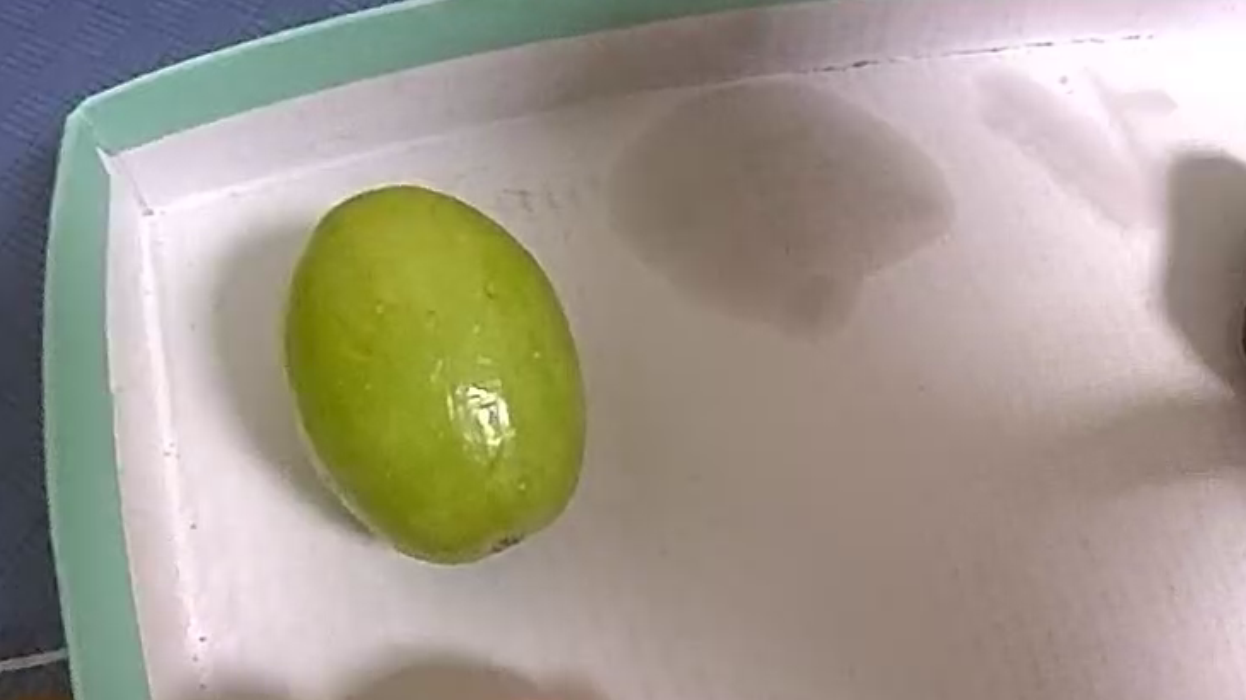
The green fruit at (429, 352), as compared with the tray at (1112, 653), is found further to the left in the image.
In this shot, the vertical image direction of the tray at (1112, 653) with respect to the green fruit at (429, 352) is down.
